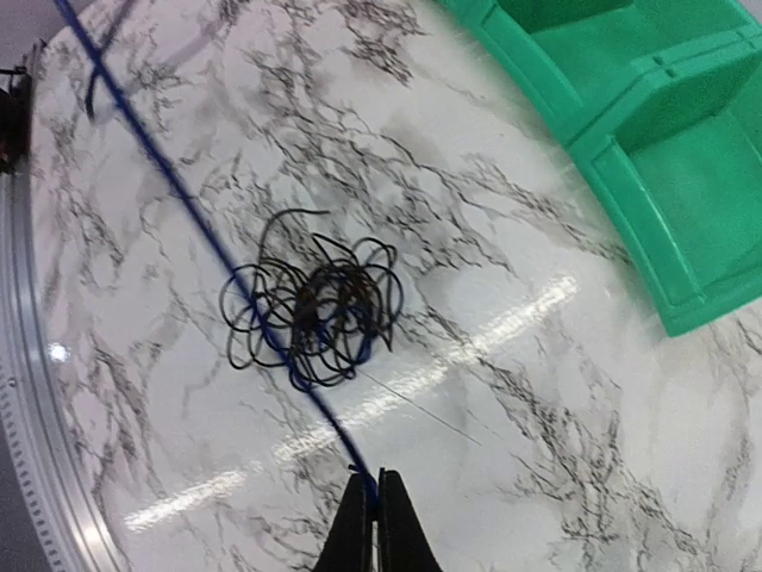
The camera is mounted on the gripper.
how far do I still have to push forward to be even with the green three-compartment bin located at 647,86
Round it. approximately 0.12 m
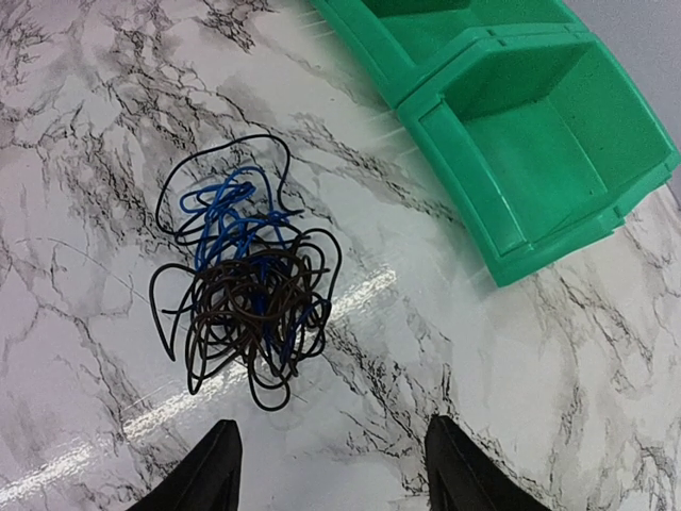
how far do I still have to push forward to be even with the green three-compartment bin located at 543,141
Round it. approximately 0.20 m
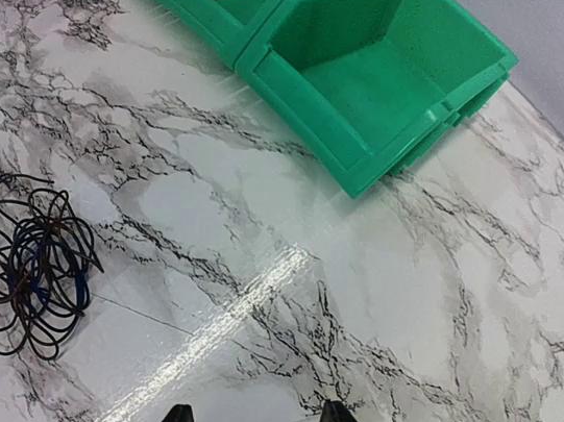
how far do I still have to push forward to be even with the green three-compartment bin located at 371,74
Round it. approximately 0.24 m
